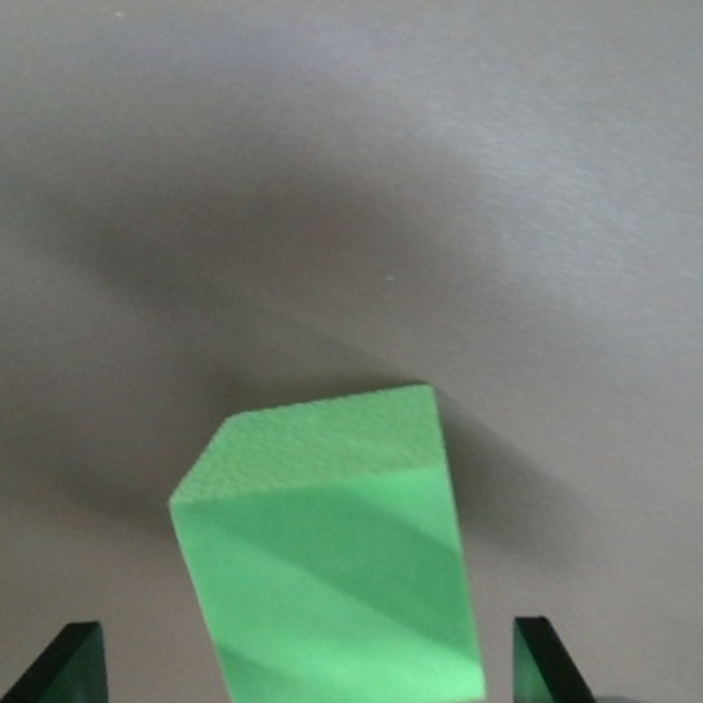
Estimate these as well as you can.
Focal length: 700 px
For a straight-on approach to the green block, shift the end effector 0 cm right and 3 cm up.
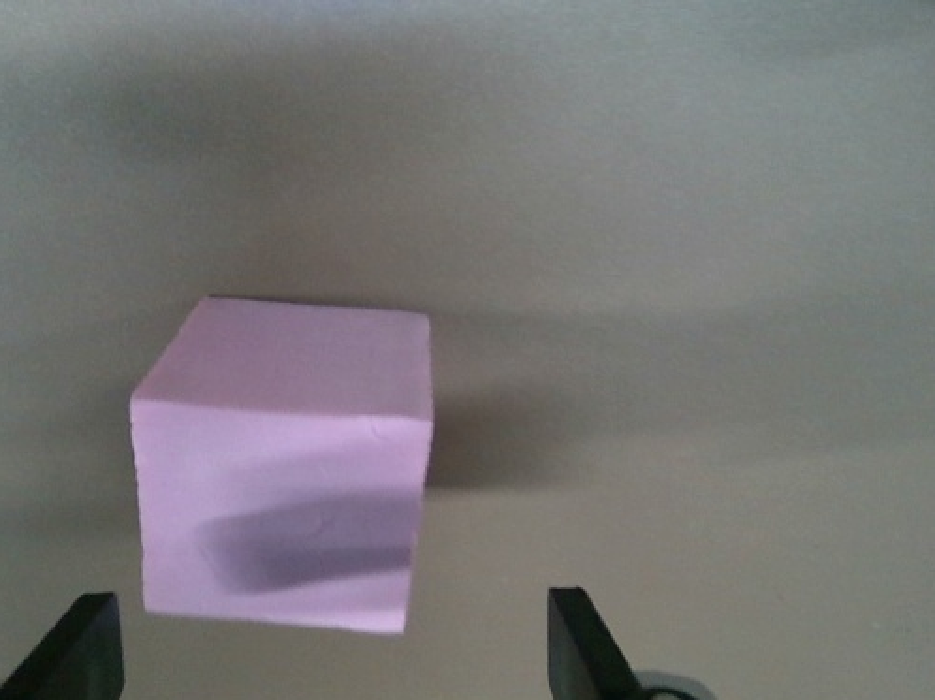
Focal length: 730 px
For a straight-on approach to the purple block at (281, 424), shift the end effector 1 cm left and 4 cm up.
